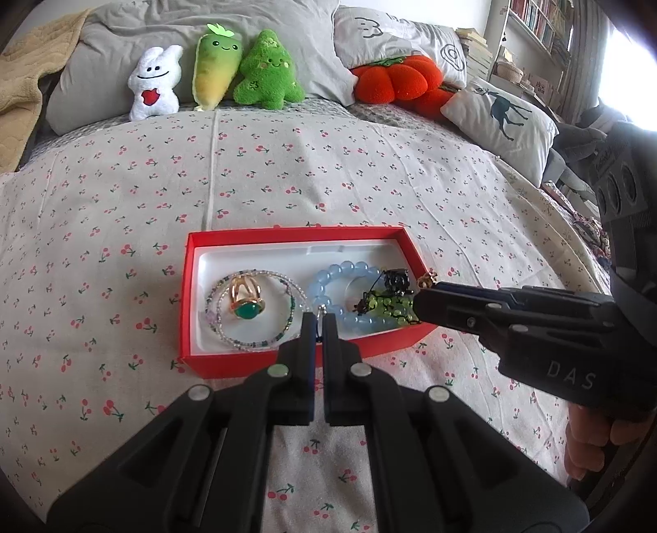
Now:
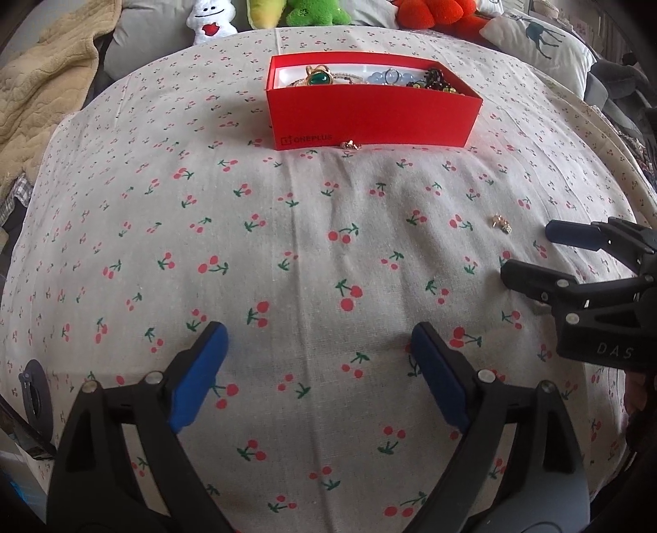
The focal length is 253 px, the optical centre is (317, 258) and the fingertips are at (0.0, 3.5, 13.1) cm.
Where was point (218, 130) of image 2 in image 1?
[135, 333]
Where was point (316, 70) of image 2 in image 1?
[243, 298]
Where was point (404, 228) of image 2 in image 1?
[335, 484]
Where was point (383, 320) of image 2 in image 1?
out of view
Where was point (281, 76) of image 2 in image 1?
[201, 271]
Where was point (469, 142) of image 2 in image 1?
[418, 338]
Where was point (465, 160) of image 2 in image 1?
[409, 380]
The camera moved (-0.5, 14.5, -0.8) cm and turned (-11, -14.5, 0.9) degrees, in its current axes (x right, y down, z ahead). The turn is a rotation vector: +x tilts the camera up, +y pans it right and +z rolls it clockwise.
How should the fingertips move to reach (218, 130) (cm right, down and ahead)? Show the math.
In image 1: (135, 333)
Lens distortion: too large to triangulate
Estimated depth ≈ 20.0 cm
Right of the camera ≈ -9.2 cm
Down from the camera ≈ -11.9 cm
From the fingertips = (right, down, depth) − fingertips = (-9.2, -11.9, 20.0) − (0.0, 3.5, 13.1) = (-9.2, -15.4, 6.9) cm
Between the fingers? no
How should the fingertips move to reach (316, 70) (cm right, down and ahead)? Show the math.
In image 1: (243, 298)
Lens distortion: too large to triangulate
Estimated depth ≈ 16.0 cm
Right of the camera ≈ -0.1 cm
Down from the camera ≈ -14.9 cm
From the fingertips = (right, down, depth) − fingertips = (-0.1, -14.9, 16.0) − (0.0, 3.5, 13.1) = (-0.1, -18.4, 2.9) cm
Between the fingers? no
